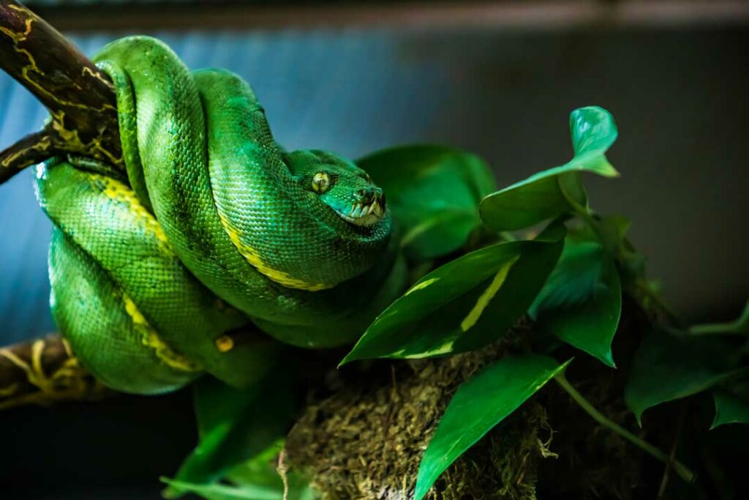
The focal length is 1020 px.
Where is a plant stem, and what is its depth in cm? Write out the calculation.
Pixel: (622, 430)
Endpoints: (554, 378), (693, 479)
Size in the image = √((693 − 554)² + (479 − 378)²) = 172 px
True size ≈ 7.0 cm
Distance = focal length × true size ÷ size in the image = 1020 × 7.0 ÷ 172 = 41.5 cm
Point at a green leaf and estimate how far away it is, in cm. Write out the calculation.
Pixel: (463, 301)
Endpoints: (341, 363), (562, 244)
Size in the image = √((562 − 341)² + (363 − 244)²) = 251 px
True size ≈ 9.6 cm
Distance = focal length × true size ÷ size in the image = 1020 × 9.6 ÷ 251 = 39.0 cm
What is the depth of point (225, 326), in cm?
40.9
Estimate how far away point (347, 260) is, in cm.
37.7
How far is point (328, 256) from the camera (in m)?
0.372
